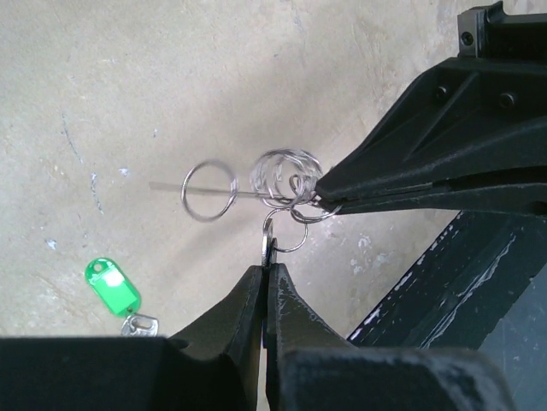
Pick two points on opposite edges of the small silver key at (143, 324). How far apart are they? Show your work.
True size ~ 2.5 cm
Edge pixels: (122, 324), (157, 324)
Size in the image = 157 - 122 = 35 px
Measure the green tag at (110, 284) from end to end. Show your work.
True size ~ 4.8 cm
Edge pixels: (92, 260), (132, 312)
Size in the image = sqrt((132 - 92)**2 + (312 - 260)**2) = 66 px
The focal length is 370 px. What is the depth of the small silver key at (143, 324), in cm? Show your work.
Distance = focal length * true size / size in the image = 370 * 2.5 / 35 = 26.4 cm
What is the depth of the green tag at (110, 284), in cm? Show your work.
Distance = focal length * true size / size in the image = 370 * 4.8 / 66 = 26.9 cm
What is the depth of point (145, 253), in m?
0.28
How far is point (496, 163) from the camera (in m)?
0.13
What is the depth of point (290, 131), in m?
0.31
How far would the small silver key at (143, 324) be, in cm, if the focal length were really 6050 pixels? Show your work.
Distance = focal length * true size / size in the image = 6050 * 2.5 / 35 = 432.1 cm
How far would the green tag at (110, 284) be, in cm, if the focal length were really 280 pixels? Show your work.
Distance = focal length * true size / size in the image = 280 * 4.8 / 66 = 20.4 cm
